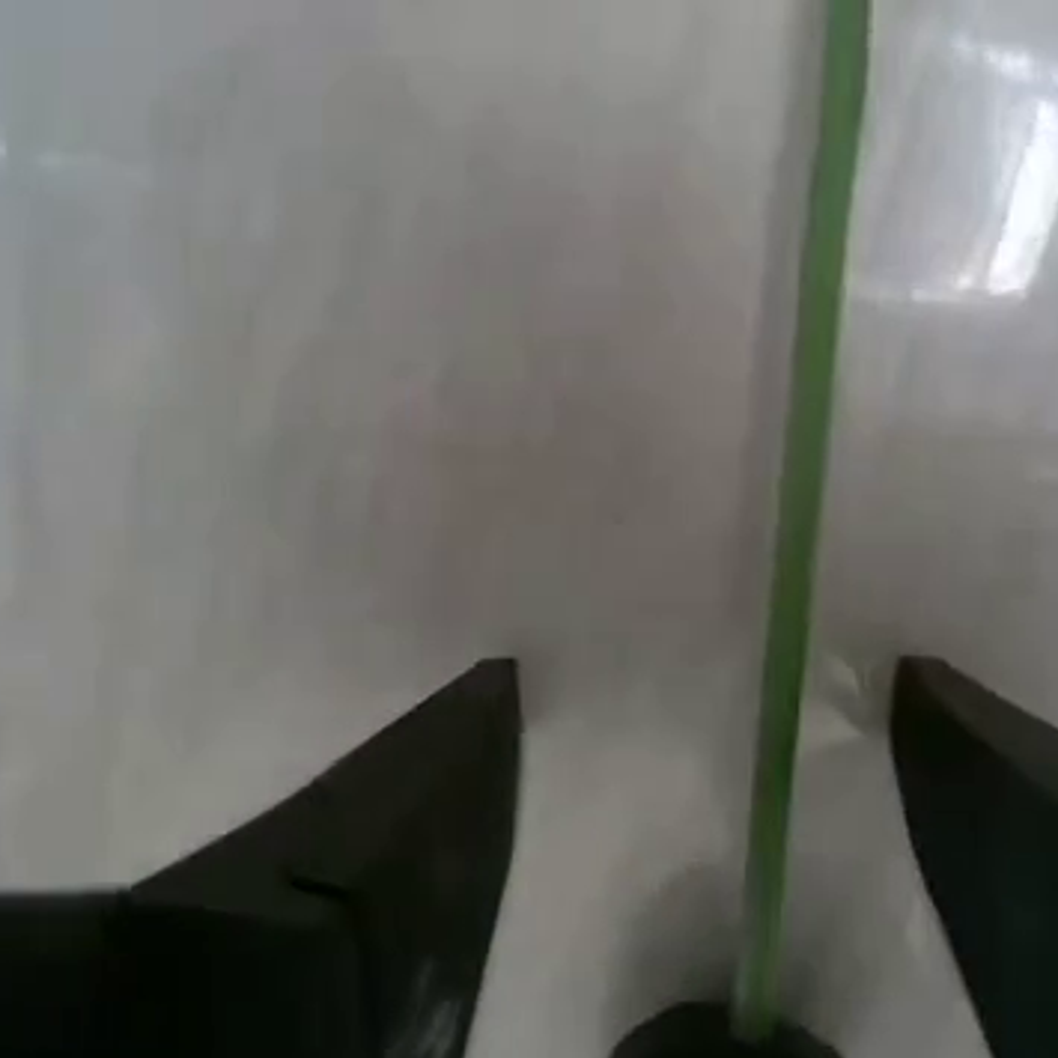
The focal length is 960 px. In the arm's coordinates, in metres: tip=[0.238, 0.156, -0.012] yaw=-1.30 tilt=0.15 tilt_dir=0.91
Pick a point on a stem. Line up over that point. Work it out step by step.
Stem: pixel (803, 448)
Going straight down, the gripper lands at: (713, 703)
Offset right in the image ≈ 0.008 m
Offset up in the image ≈ 0.030 m
Image right, in the arm's axes = (cos(yaw), sin(yaw)) = (cos(-1.30), sin(-1.30)) = (0.267, -0.964)
Image up, in the arm's axes = (-sin(yaw), cos(yaw)) = (0.964, 0.267)
Move = offset right · image right + offset up · image up = 0.008 · (0.267, -0.964) + 0.030 · (0.964, 0.267) = (0.031, 0.000) m
New position = tip + move = (0.238, 0.156) + (0.031, 0.000) = (0.269, 0.156) m
Distance to move = √(0.031² + 0.000²) = 0.031 m
Lined up to begin with (within 0.02 m)? 0.031 ≥ 0.02, so no
